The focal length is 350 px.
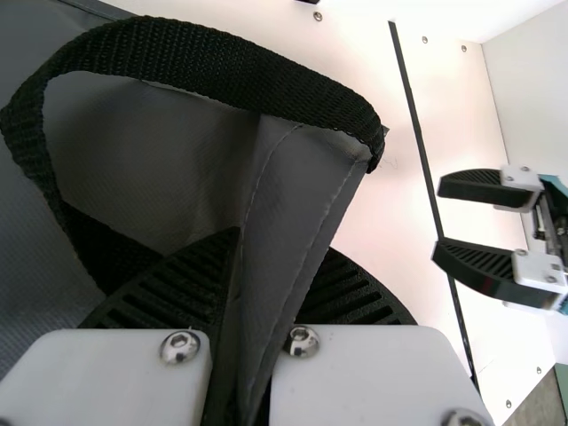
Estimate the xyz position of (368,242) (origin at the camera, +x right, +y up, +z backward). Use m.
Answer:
(0.114, -0.047, -0.468)

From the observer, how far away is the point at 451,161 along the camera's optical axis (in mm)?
606

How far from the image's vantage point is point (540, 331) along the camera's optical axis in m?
0.696

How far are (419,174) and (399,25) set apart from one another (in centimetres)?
26.0

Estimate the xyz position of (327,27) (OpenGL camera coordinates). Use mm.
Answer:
(60, 253, -484)

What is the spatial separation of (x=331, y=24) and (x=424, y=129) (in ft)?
0.752

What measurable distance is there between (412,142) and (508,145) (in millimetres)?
323

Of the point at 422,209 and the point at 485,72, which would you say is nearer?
the point at 422,209

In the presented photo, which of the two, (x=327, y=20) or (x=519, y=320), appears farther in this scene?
(x=519, y=320)

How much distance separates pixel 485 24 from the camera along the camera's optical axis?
66.9 cm

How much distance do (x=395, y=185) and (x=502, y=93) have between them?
41.9 cm

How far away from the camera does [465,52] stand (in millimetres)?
696

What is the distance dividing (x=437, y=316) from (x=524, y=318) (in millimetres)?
280

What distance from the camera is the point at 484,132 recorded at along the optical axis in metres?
0.687

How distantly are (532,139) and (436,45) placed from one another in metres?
0.279

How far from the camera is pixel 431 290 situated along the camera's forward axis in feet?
1.719

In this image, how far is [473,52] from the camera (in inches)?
28.15

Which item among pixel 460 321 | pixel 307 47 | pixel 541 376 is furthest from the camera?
pixel 541 376

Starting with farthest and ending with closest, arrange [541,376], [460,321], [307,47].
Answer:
[541,376]
[460,321]
[307,47]

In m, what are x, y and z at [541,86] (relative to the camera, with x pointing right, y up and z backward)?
(0.504, 0.237, -0.670)

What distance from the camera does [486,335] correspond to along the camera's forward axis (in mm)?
588

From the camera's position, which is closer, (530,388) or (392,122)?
(392,122)

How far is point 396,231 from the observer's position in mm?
501
